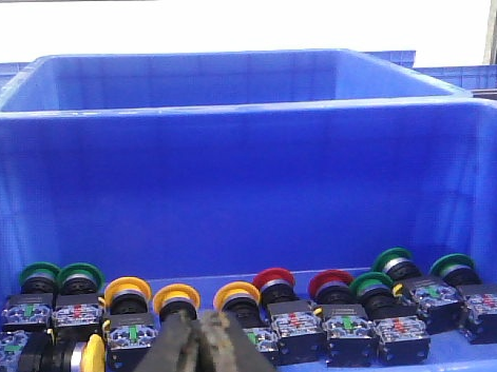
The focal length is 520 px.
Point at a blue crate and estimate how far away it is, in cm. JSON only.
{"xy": [113, 81], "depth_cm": 71.8}
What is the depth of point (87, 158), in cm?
42.1
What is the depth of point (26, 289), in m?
0.421
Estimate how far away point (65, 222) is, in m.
0.444
